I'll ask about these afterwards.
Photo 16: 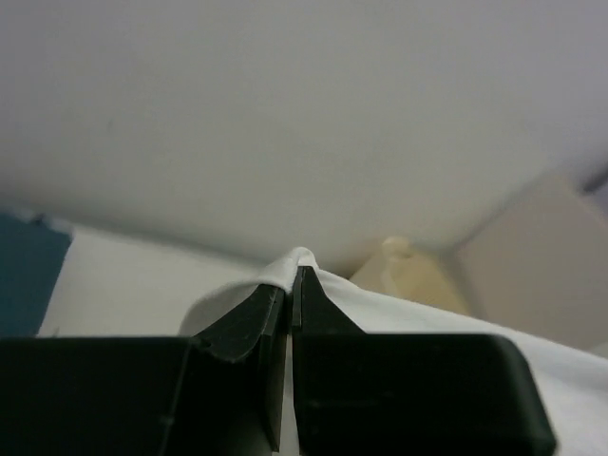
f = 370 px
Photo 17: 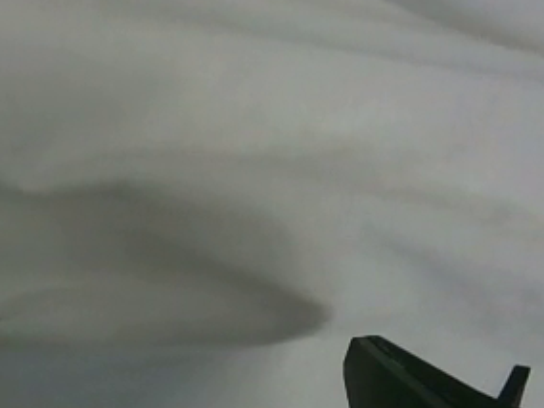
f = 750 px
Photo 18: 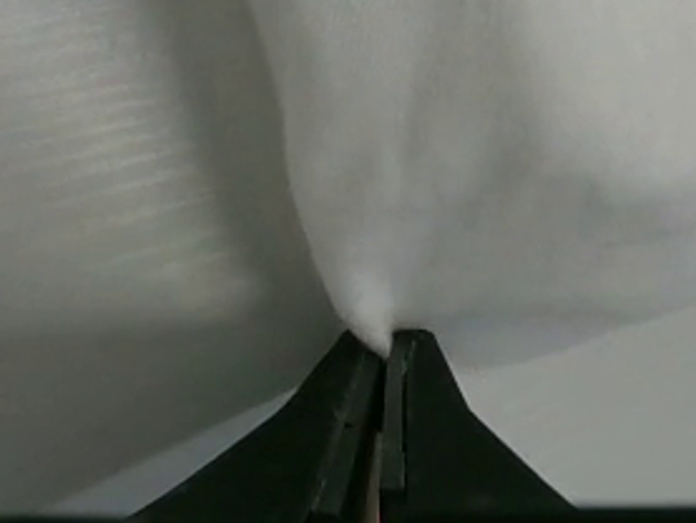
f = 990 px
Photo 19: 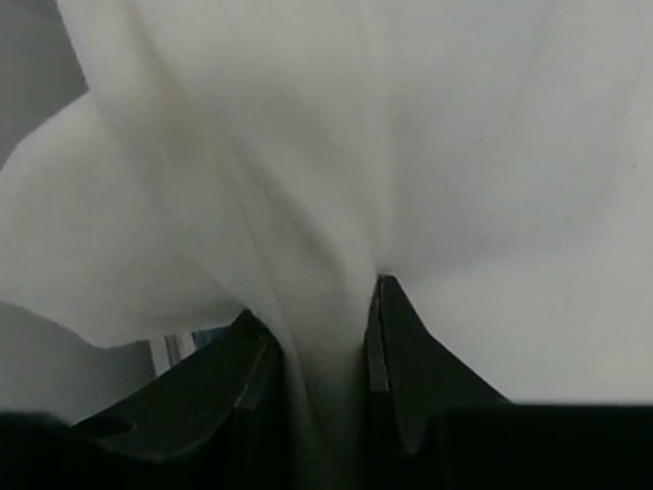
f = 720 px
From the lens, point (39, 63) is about 419 mm away.
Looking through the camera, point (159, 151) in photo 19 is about 132 mm away.
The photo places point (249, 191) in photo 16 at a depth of 756 mm.
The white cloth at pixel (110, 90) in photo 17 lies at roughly 145 mm from the camera.
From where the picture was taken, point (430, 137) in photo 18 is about 118 mm away.
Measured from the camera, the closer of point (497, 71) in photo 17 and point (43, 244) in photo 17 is point (43, 244) in photo 17.
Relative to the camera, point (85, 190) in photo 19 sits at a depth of 139 mm.
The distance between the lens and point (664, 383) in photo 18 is 186 mm.
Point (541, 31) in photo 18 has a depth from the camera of 111 mm.
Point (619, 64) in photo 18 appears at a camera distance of 117 mm.
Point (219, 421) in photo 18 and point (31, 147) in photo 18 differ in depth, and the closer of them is point (31, 147) in photo 18.
